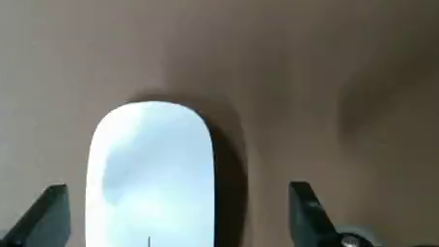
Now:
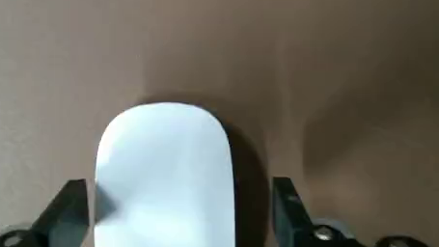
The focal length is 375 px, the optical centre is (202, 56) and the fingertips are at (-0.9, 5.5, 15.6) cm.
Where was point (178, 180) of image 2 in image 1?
[163, 174]
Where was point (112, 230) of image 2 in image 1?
[100, 222]
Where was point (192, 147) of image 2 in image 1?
[178, 142]
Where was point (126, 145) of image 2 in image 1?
[117, 141]
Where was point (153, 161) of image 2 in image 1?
[141, 156]
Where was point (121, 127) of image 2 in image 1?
[112, 124]
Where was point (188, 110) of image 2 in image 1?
[176, 109]
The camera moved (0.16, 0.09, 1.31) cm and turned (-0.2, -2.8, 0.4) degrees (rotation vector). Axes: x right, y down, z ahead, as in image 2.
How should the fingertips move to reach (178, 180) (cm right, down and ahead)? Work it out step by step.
Match in image 1: (163, 174)
Lens distortion: small
With the camera's turn undone = (163, 174) rotated by (0.2, 2.8, -0.4) degrees = (182, 172)
Shift in y = 172 - 180 = -8 px, too small to triangulate
Estimated depth ≈ 14.9 cm
Right of the camera = (x - centre x) × depth / focal length = (178 - 202) × 14.9 / 375 = -1.0 cm
Down from the camera = (y - centre y) × depth / focal length = (180 - 56) × 14.9 / 375 = 4.9 cm
Offset = (right, down, depth) - fingertips = (-1.0, 4.9, 14.9) - (-0.9, 5.5, 15.6) = (-0.1, -0.6, -0.7) cm
Between the fingers? yes
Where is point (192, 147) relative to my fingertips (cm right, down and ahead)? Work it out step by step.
Match in image 1: (178, 142)
Lens distortion: small
With the camera's turn undone = (178, 142) rotated by (0.2, 2.8, -0.4) degrees = (197, 141)
Shift in y = 141 - 147 = -6 px, too small to triangulate
Estimated depth ≈ 15.1 cm
Right of the camera = (x - centre x) × depth / focal length = (192 - 202) × 15.1 / 375 = -0.4 cm
Down from the camera = (y - centre y) × depth / focal length = (147 - 56) × 15.1 / 375 = 3.7 cm
Offset = (right, down, depth) - fingertips = (-0.4, 3.7, 15.1) - (-0.9, 5.5, 15.6) = (0.5, -1.8, -0.5) cm
Between the fingers? no
